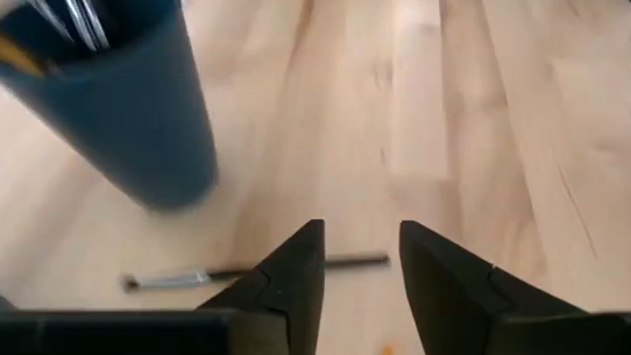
Operator: what's the gap in depth from point [289, 283] to point [259, 174]
No need to be exact. Don't use digits.
Robot: Twenty centimetres.
Operator: Does point [97, 187] or point [548, 82] sit farther from the camera?
Robot: Point [548, 82].
Operator: How far does point [16, 125] lie from the point of view of this shot? No need to be exact. Don't use digits.
Robot: Thirty-two centimetres.
Operator: Compared with point [339, 263], is point [541, 78] closer to the camera?
Robot: Nope.
